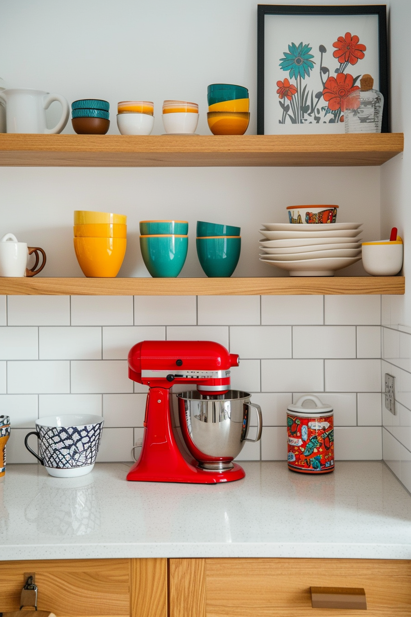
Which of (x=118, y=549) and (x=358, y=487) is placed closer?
(x=118, y=549)

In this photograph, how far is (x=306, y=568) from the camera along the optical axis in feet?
3.87

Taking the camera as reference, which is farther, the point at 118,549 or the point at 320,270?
the point at 320,270

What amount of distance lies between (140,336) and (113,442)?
0.35 meters

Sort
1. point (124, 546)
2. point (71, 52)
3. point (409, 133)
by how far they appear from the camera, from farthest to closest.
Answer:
point (71, 52), point (409, 133), point (124, 546)

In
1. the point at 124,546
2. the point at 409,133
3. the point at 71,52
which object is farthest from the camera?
the point at 71,52

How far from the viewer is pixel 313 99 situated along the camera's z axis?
1.62m

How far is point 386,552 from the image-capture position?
1162mm

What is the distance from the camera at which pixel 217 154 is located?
4.78ft

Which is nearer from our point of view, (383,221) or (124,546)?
(124,546)

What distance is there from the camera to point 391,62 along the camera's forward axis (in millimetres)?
1561

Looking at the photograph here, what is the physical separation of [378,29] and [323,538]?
1.41 m

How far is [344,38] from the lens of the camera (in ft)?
5.27

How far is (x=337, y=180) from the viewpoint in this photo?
168cm

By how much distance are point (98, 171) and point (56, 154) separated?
8.7 inches

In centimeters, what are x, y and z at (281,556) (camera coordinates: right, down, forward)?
(16, 53, 117)

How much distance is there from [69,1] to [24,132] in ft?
1.61

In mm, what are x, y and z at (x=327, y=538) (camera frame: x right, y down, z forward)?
(267, 502, 1186)

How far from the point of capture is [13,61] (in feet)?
5.37

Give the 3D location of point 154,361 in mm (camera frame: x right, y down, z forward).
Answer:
(-143, 149, 1528)

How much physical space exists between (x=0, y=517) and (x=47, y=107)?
3.52ft

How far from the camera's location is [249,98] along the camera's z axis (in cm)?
161

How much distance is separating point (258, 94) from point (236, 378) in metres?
0.86
